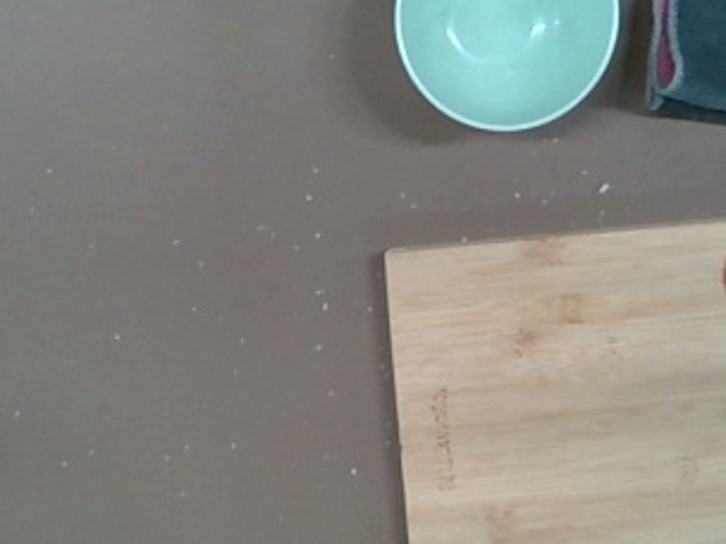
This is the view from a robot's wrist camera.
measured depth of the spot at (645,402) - 57.7 centimeters
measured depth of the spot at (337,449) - 59.5 centimeters
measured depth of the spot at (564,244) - 55.8 centimeters
